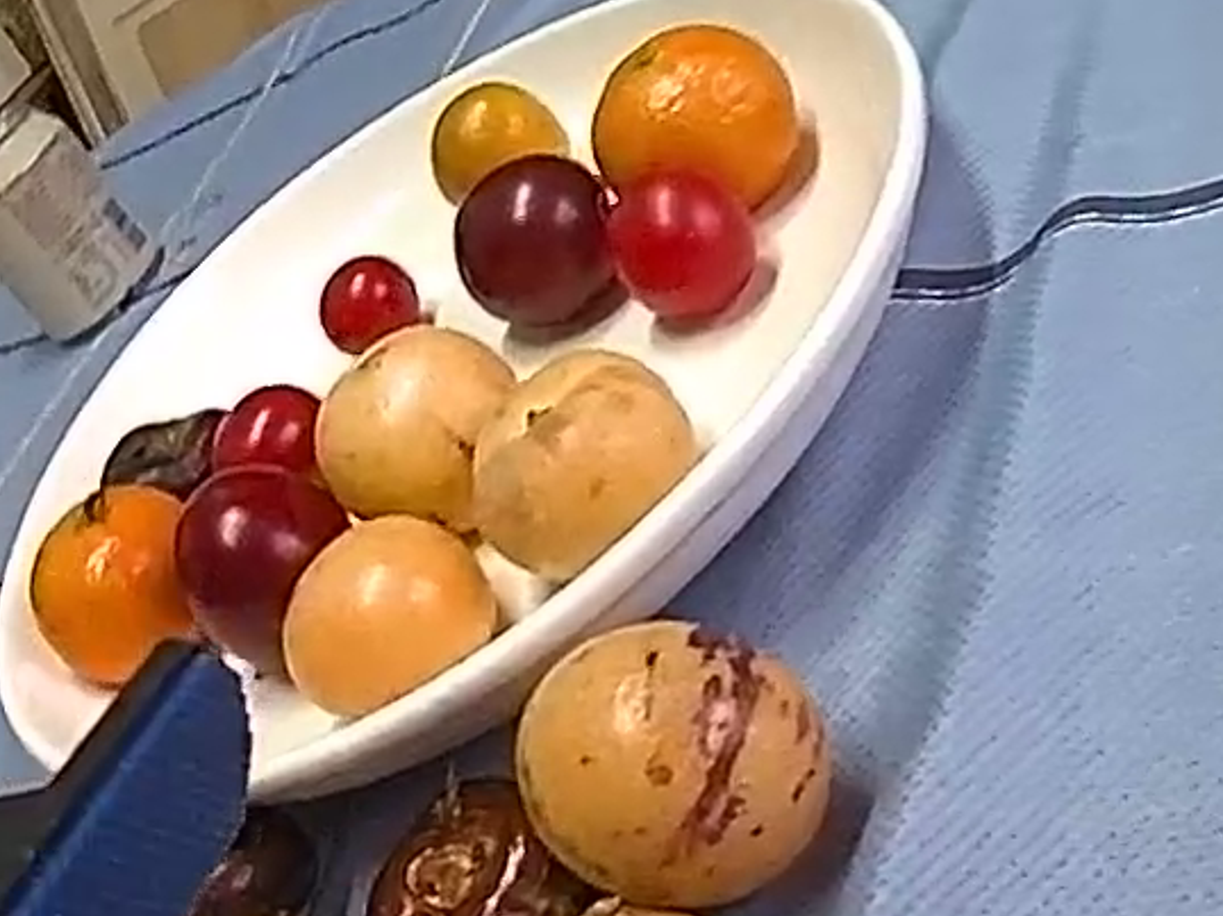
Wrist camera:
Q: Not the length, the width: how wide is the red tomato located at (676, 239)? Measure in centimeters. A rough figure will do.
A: roughly 3 cm
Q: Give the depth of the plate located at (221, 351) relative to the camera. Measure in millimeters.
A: The camera is 393 mm from the plate located at (221, 351).
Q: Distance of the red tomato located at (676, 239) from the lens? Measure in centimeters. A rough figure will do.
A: It's about 29 cm away.
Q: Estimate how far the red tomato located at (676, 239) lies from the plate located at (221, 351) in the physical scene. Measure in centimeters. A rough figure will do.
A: Somewhere around 18 cm.
